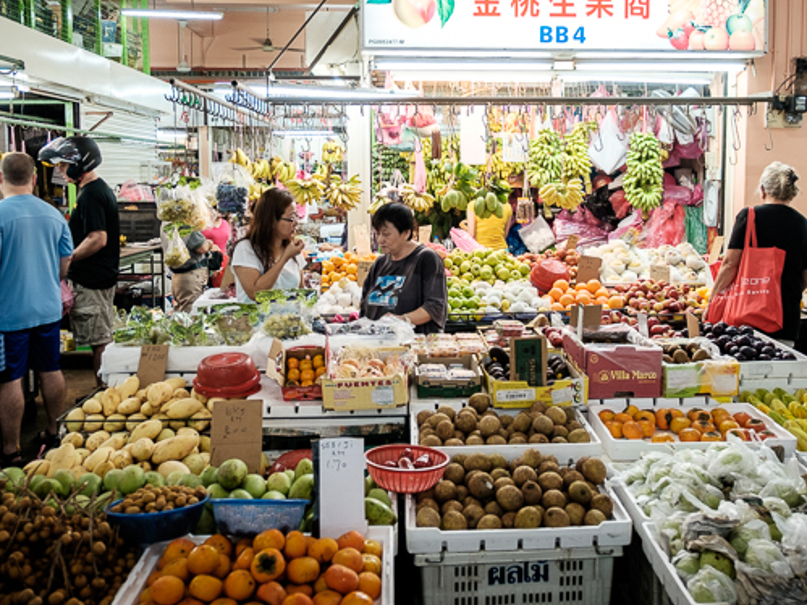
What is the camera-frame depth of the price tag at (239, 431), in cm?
271.1
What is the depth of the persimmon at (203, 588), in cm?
212.7
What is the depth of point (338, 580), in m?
2.146
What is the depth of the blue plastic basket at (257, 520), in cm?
235.7
